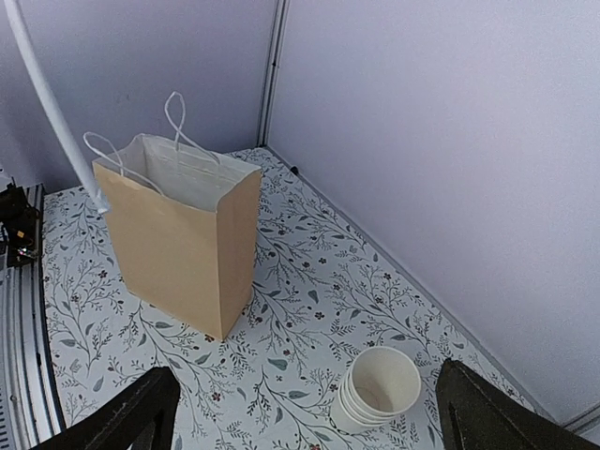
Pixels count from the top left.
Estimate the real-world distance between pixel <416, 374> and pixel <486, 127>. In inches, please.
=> Looks like 16.3 inches.
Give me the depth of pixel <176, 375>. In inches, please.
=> Around 16.8 inches.
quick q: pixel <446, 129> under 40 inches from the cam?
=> Yes.
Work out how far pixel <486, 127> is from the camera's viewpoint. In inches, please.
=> Estimated at 18.6 inches.
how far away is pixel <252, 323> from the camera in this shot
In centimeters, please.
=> 52.8 centimeters, roughly.
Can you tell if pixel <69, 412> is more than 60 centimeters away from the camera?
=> No.
